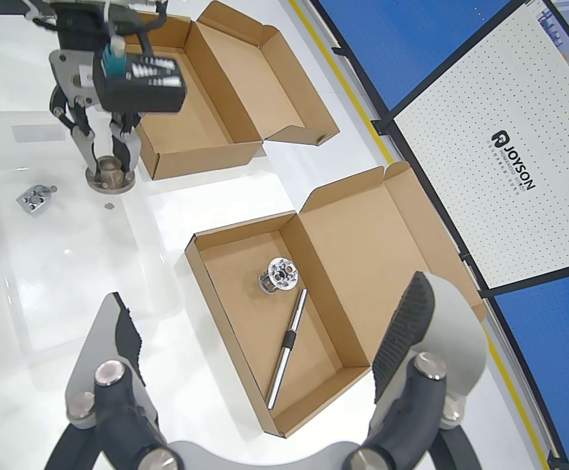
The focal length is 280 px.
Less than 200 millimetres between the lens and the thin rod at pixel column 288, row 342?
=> No.
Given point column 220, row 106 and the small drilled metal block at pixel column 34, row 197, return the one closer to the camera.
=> The small drilled metal block at pixel column 34, row 197, by the look of it.
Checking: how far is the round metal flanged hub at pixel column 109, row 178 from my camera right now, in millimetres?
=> I'd say 352 millimetres.
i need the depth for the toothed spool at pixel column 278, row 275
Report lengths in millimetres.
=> Approximately 465 millimetres.
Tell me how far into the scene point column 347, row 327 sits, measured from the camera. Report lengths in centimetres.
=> 48.1 centimetres from the camera.
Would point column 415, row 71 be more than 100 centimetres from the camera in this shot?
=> Yes.
